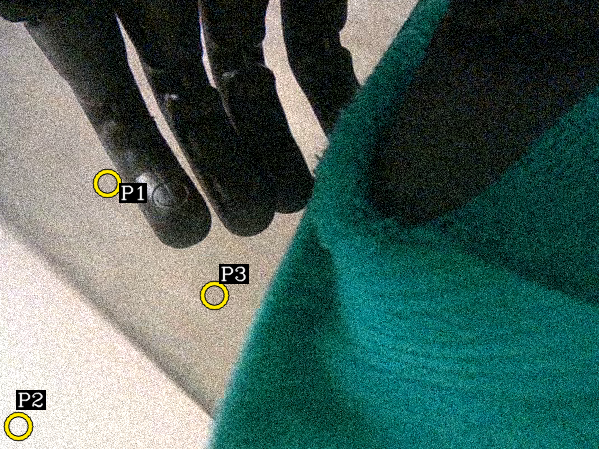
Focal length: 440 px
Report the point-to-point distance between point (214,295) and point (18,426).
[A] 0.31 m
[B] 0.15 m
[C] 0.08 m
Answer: A
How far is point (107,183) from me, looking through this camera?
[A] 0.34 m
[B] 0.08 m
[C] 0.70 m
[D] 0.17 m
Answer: C
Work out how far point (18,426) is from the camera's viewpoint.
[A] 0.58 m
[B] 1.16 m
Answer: A
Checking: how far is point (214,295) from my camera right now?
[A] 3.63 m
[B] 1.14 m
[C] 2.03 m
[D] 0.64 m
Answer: D
